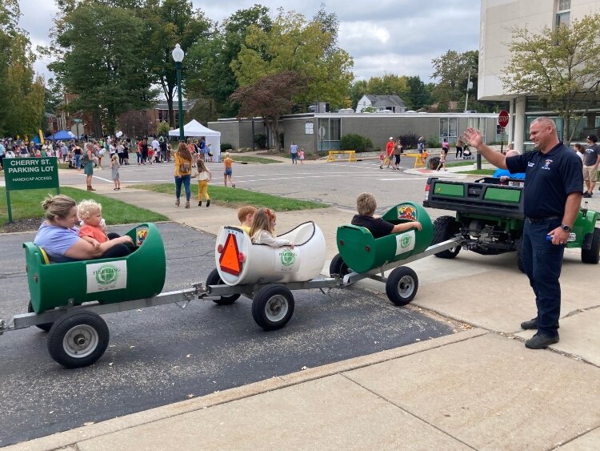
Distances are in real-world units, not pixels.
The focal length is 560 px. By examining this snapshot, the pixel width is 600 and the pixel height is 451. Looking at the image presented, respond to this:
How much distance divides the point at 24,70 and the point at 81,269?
48.5 metres

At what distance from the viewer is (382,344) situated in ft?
17.0

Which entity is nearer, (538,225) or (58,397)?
(58,397)

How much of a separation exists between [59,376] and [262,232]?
217 cm

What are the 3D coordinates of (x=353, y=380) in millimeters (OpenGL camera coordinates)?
(408, -1183, -4312)

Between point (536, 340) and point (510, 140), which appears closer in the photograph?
point (536, 340)

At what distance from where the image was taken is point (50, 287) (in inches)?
176

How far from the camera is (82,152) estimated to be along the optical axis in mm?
33969

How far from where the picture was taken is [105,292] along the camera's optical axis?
4785 millimetres

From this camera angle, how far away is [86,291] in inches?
183

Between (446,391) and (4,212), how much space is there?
11.7 metres

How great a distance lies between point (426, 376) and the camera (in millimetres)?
4363

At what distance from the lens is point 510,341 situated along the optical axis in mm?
5121

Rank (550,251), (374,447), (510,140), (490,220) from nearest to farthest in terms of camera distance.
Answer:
(374,447)
(550,251)
(490,220)
(510,140)

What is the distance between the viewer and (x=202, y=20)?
7500 cm

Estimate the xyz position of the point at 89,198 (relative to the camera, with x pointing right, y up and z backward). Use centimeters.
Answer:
(-596, 77, -1591)

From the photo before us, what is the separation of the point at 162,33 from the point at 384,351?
240ft

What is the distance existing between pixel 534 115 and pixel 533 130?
88.6 ft

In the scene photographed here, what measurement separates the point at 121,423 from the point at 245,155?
42.8 metres

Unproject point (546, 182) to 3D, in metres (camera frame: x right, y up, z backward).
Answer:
(2.10, 0.37, -4.81)

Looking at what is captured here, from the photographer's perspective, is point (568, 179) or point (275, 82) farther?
point (275, 82)

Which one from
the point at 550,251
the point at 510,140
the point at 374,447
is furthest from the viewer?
the point at 510,140

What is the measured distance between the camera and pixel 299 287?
5891mm
